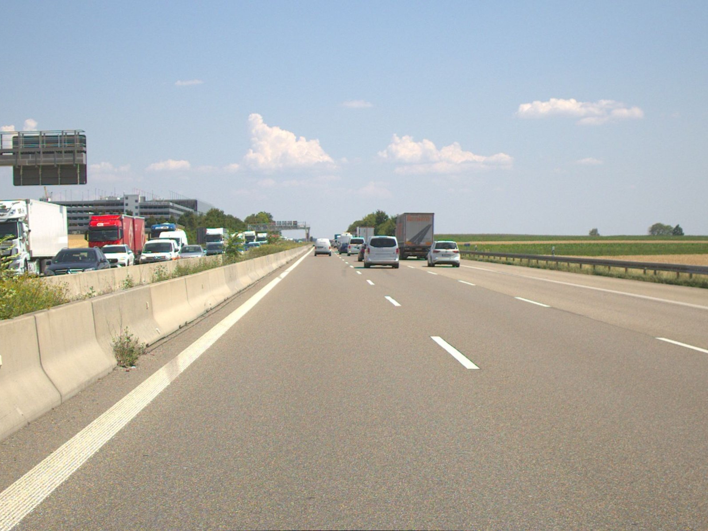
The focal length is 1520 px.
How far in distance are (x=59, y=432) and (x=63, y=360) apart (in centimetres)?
249

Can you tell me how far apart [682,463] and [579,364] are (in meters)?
8.49

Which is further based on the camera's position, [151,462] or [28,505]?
[151,462]

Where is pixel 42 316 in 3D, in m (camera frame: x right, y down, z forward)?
(-2.88, 0.47, 13.99)

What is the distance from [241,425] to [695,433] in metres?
3.71

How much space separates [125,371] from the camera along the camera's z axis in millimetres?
17394

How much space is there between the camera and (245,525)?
8.15 metres

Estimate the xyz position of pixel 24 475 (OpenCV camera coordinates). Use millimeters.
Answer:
(-2121, 1339, 9723)

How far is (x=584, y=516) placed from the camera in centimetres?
850

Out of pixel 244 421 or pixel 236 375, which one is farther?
pixel 236 375

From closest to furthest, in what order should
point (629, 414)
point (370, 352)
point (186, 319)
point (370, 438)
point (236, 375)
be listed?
point (370, 438) → point (629, 414) → point (236, 375) → point (370, 352) → point (186, 319)

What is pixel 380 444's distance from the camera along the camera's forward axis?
1138 cm

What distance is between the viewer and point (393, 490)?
30.5 ft

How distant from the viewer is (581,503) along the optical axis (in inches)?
351

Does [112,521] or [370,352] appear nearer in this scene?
[112,521]

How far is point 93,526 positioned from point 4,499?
0.99m

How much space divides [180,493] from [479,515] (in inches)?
72.1

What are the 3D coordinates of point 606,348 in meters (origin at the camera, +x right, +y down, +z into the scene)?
(3.61, 1.18, 21.68)

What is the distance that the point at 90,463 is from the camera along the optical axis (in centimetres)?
1037

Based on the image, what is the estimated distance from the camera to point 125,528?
802cm

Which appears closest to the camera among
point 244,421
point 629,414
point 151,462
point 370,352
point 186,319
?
point 151,462

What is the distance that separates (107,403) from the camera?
14.1m

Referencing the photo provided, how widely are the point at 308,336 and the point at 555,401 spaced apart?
10.1m
